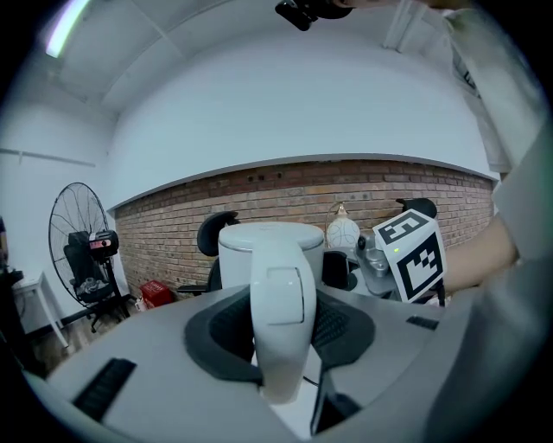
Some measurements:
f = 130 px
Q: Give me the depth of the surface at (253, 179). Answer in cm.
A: 81.4
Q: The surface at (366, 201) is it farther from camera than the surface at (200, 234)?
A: yes
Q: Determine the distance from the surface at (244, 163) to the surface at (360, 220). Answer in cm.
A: 77.0
